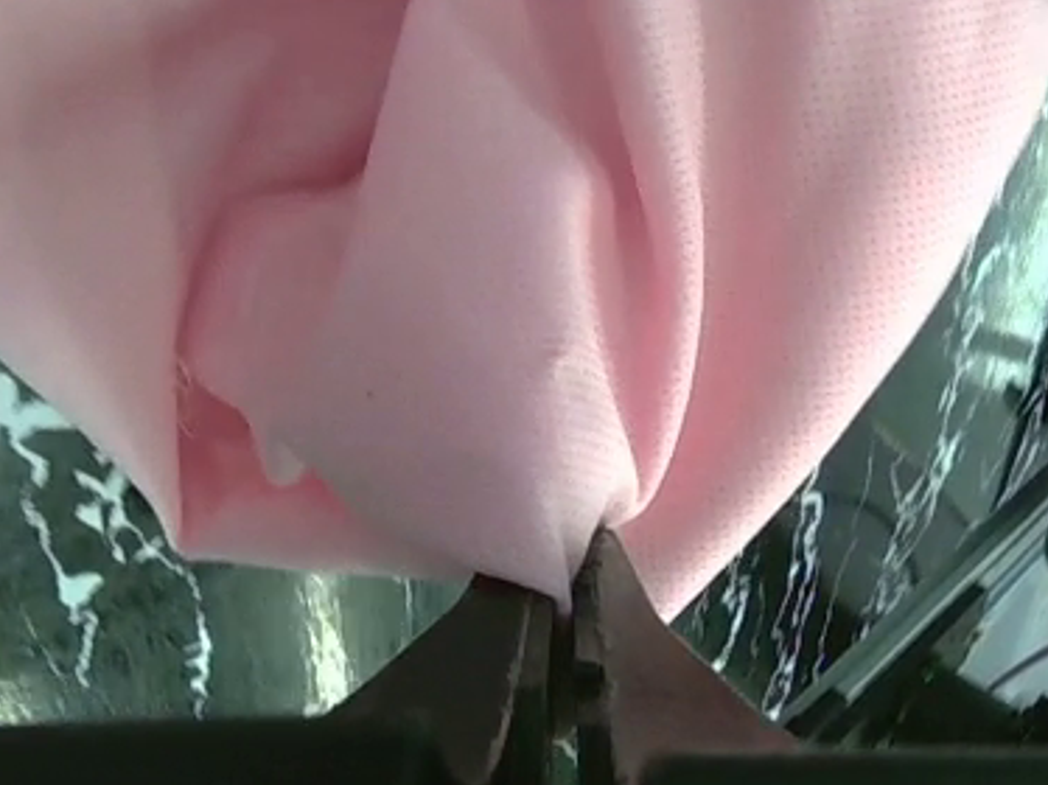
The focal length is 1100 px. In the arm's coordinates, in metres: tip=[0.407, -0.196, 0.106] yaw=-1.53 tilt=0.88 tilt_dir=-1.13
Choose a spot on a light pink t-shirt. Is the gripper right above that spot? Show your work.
Light pink t-shirt: at (609, 138)
Spot straight below the gripper: (191, 318)
Error right in the picture ≈ 0.016 m
Error up in the picture ≈ 0.050 m
Picture right, in the arm's axes = (cos(yaw), sin(yaw)) = (cos(-1.53), sin(-1.53)) = (0.041, -0.999)
Picture up, in the arm's axes = (-sin(yaw), cos(yaw)) = (0.999, 0.041)
Move = error right × picture right + error up × picture up = 0.016 × (0.041, -0.999) + 0.050 × (0.999, 0.041) = (0.051, -0.014) m
Goal = tip + move = (0.407, -0.196) + (0.051, -0.014) = (0.458, -0.210) m
Distance to move = √(0.051² + (-0.014)²) = 0.053 m
Lined up (within 0.02 m)? 0.053 ≥ 0.02, so no
